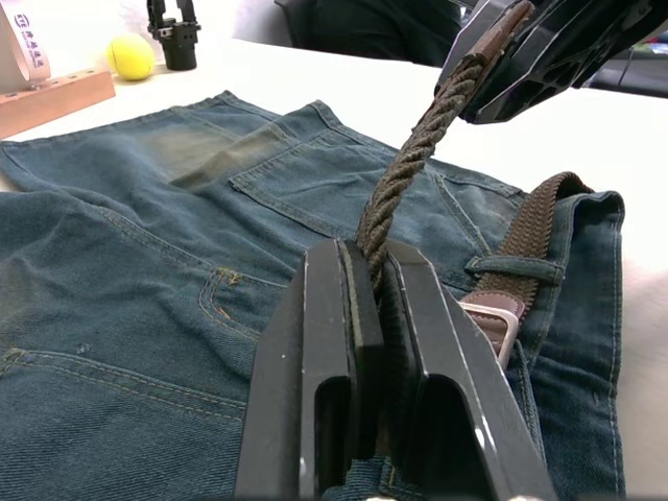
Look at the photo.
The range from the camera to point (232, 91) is 24.4 inches.
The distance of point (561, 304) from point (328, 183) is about 8.3 inches.
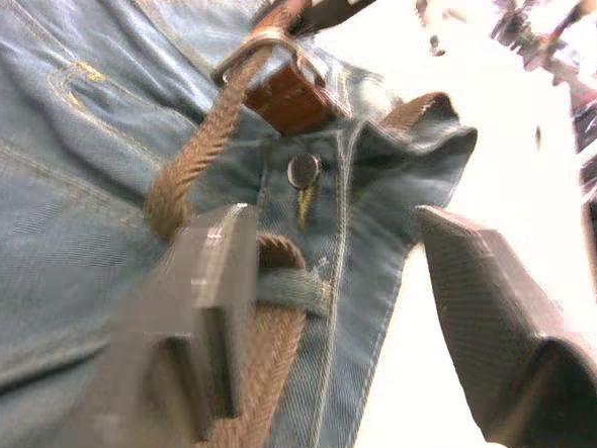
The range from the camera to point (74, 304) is 5.5 inches.
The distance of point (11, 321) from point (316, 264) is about 4.2 inches.
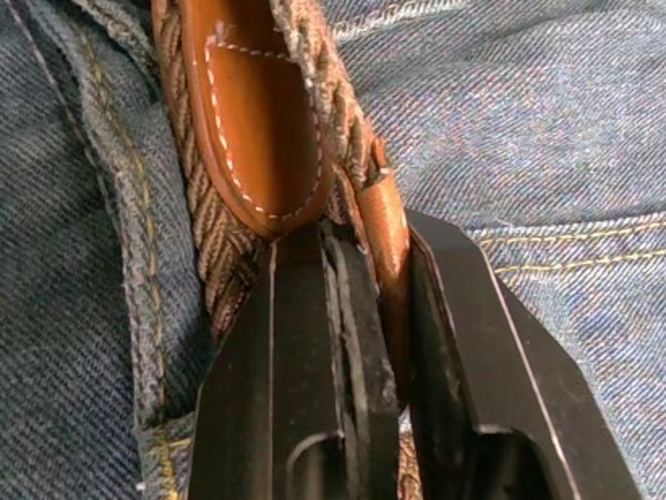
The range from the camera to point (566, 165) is 5.6 inches.
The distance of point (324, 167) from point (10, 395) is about 2.2 inches.
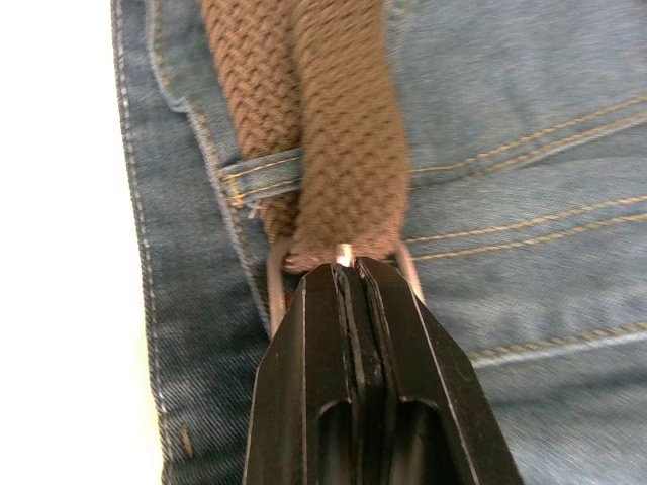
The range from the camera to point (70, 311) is 5.5 inches.
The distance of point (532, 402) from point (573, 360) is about 0.8 inches.
